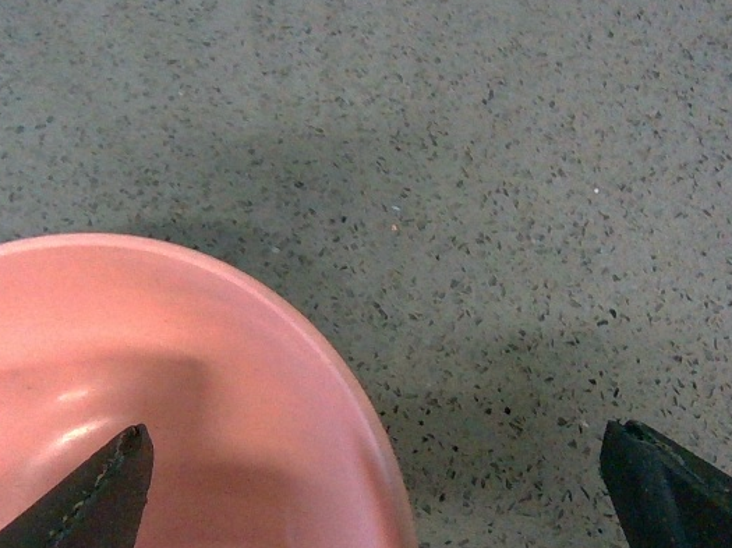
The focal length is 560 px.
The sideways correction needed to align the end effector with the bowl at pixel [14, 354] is 3.3 inches left.
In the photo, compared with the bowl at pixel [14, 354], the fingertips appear lower.
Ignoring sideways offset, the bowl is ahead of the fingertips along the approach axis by 1.5 inches.
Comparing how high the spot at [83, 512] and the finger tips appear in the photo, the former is lower.
